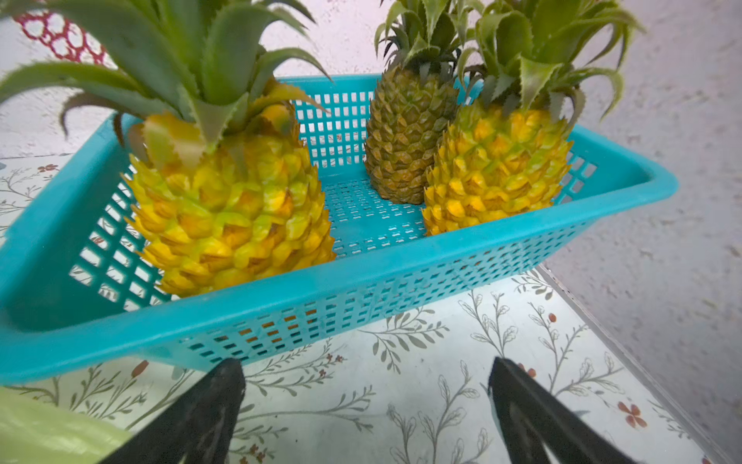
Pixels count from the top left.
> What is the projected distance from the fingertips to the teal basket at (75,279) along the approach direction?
about 2.5 cm
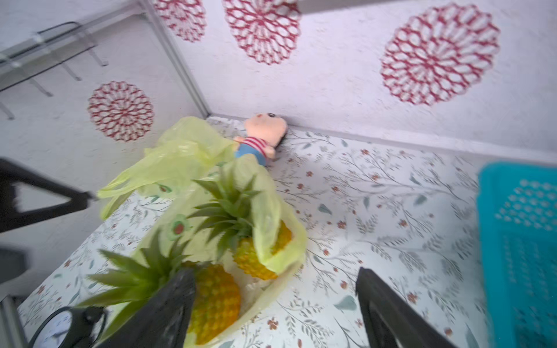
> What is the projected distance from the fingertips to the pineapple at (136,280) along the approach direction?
about 6.8 cm
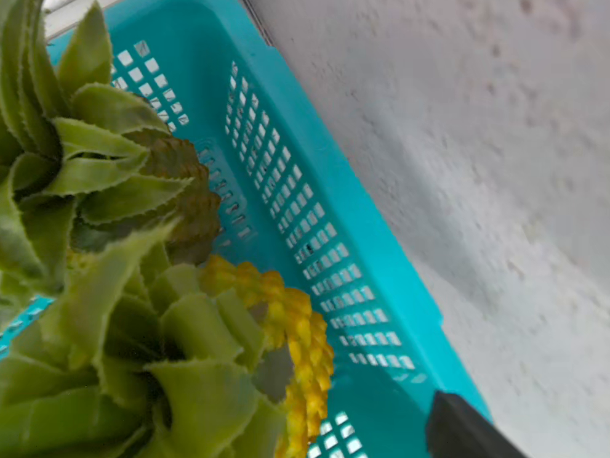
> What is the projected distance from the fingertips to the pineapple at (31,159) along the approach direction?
about 4.7 cm
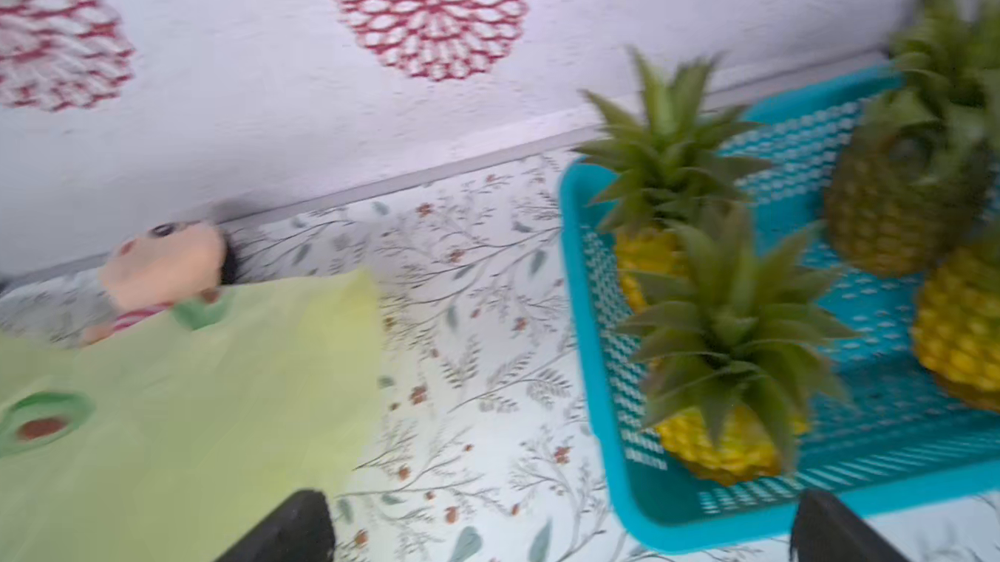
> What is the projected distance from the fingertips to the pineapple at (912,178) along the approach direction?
about 22.8 cm
